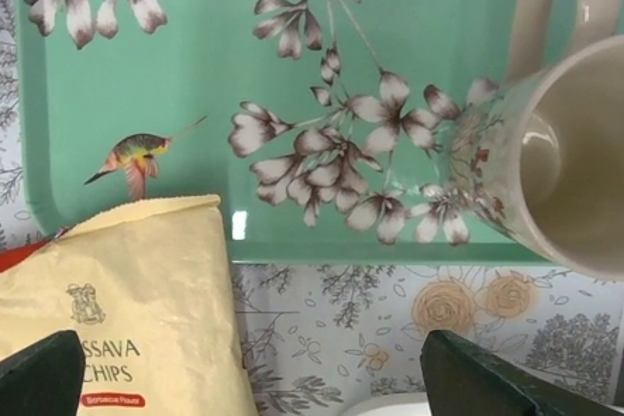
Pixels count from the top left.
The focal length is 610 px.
- the green tray at column 127, row 85 distance (gripper tips): 263 millimetres.
- Euclidean distance to the mug at column 607, row 154 from fingertips: 249 millimetres.
